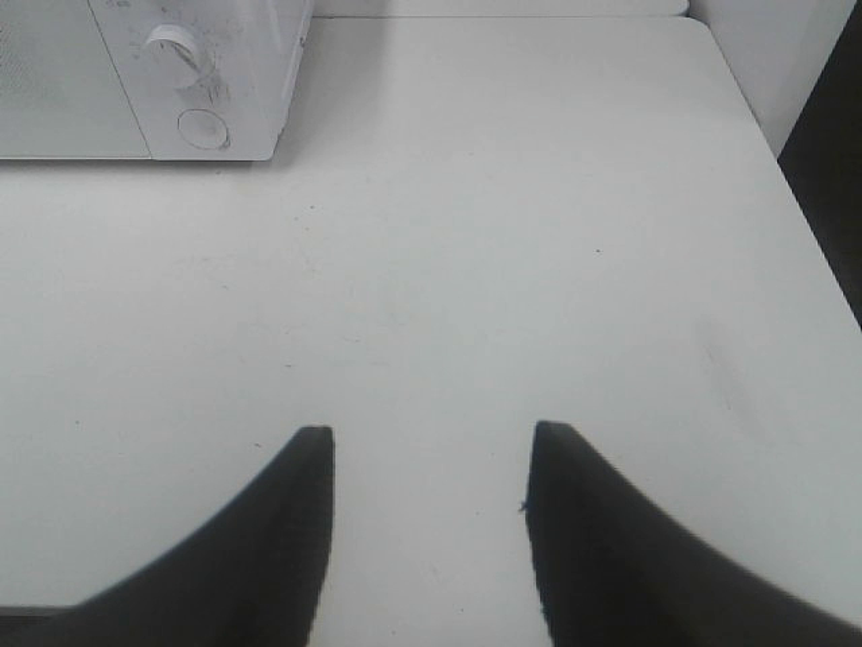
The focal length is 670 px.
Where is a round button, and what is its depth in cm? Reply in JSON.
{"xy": [202, 127], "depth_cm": 49.7}
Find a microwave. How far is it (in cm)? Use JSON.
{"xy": [136, 80], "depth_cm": 46.6}
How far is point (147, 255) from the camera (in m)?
0.483
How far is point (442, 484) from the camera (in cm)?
37.2
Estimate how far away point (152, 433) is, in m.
0.394
